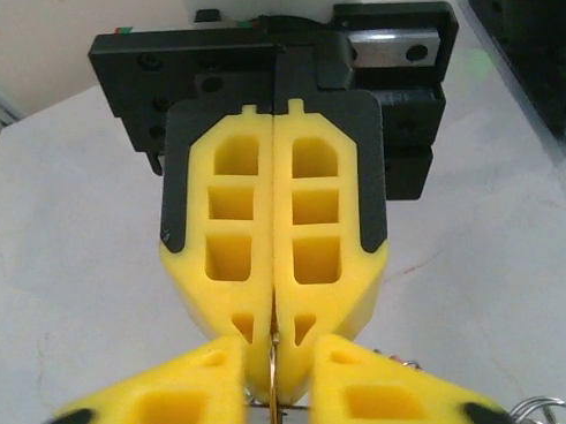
Prompt: depth from camera for the point at 218,320
[cm]
Response: approximately 9.6 centimeters

Prompt: does the point at 82,66 exceed 120 centimeters in distance from the camera
Response: no

Prompt: depth of the point at 331,275
[cm]
Response: approximately 10.8 centimeters

Prompt: Compare the depth of the point at 51,10 and the point at 60,347; which is closer to the camera?
Response: the point at 60,347

